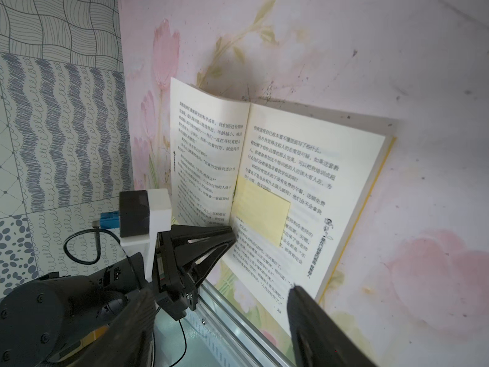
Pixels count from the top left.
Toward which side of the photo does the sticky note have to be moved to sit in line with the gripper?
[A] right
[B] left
B
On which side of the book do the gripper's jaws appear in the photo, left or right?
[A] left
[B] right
A
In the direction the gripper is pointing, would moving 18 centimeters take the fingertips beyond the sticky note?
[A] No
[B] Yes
B
